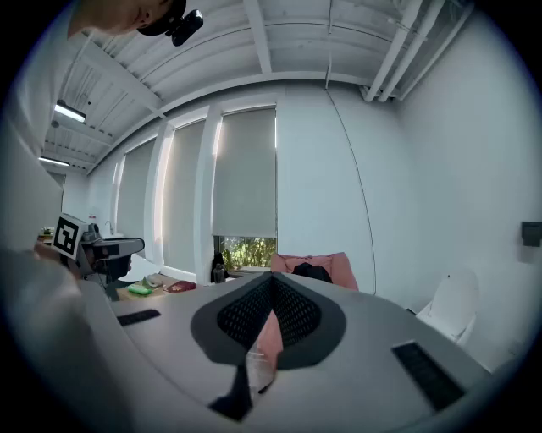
Relative to the camera, the surface at (357, 156) sits at a depth of 39.8 inches.
As the crow flies, the surface at (297, 161) to the surface at (351, 118) is 31.7 inches.
Looking through the camera, the surface at (316, 241) is about 40.4 inches away.
Along the camera's viewing axis, the surface at (282, 242) is 41.9 inches out.
The estimated depth of the surface at (338, 188) from the camera is 40.3 inches.
Seen from the camera, the surface at (297, 161) lies at a depth of 42.9 inches.
